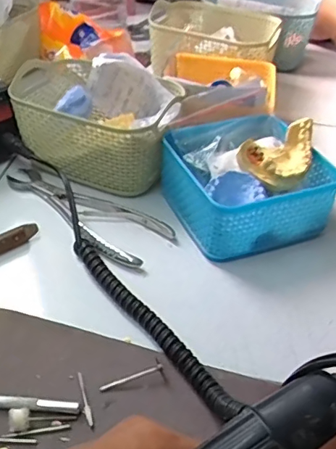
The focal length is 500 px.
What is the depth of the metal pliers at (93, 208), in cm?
48.5
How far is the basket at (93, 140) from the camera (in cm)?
52.4
